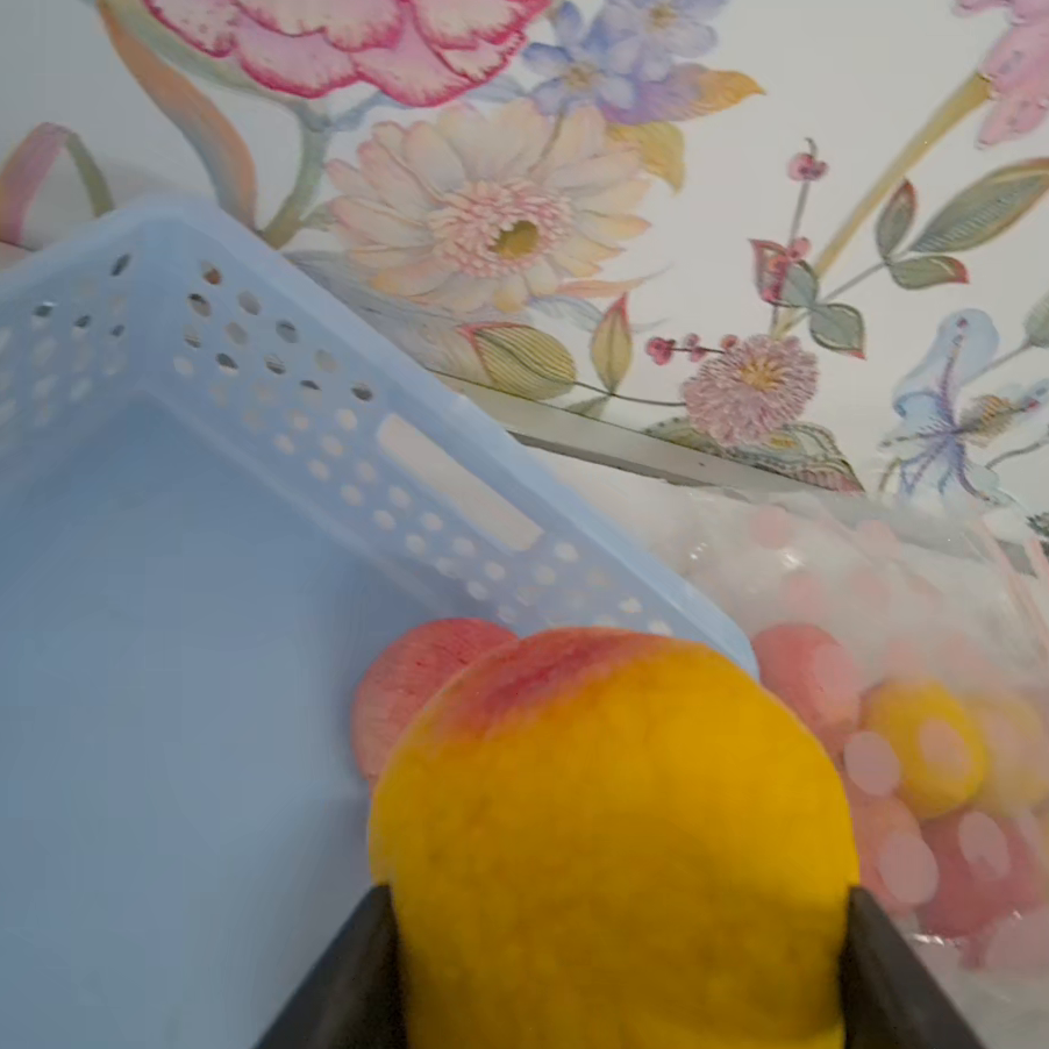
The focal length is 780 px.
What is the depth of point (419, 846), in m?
0.086
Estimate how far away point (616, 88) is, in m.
0.316
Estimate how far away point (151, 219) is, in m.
0.240
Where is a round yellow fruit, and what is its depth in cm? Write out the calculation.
Pixel: (609, 851)
Endpoints: (397, 918), (844, 918)
Size in pixels = 844 - 397 = 447 px
Physical size ≈ 4.8 cm
Distance = focal length × physical size / size in pixels = 780 × 4.8 / 447 = 8.4 cm
